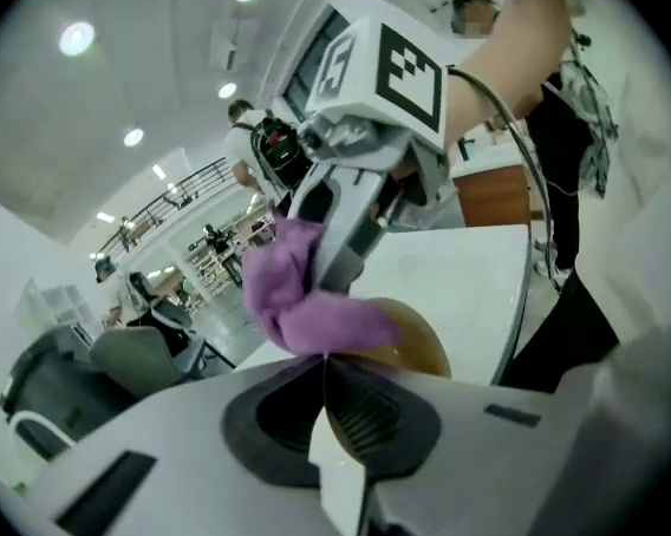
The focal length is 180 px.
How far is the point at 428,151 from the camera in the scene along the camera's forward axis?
96 mm

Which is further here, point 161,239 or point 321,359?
point 161,239

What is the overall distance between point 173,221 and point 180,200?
28.14 inches

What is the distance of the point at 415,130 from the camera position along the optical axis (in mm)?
85

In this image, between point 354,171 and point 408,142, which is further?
point 354,171

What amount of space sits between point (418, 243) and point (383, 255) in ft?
0.315

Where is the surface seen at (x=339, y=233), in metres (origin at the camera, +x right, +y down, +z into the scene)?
(0.003, -0.021, 0.103)

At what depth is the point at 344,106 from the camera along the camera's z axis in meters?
0.085

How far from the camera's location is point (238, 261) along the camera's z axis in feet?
12.374

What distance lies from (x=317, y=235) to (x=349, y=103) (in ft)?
0.279

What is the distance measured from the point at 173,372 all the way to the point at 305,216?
36.61 inches

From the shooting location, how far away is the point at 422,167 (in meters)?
0.099

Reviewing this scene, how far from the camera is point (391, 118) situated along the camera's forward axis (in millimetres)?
82

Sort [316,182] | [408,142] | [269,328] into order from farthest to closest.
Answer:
[316,182], [269,328], [408,142]

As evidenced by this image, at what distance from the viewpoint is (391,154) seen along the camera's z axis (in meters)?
0.091

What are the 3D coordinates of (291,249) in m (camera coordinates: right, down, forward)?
(-0.029, -0.012, 0.114)

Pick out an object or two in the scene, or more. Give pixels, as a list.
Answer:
- tan bowl (415, 337)
- purple cloth (299, 305)

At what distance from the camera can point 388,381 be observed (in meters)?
0.071
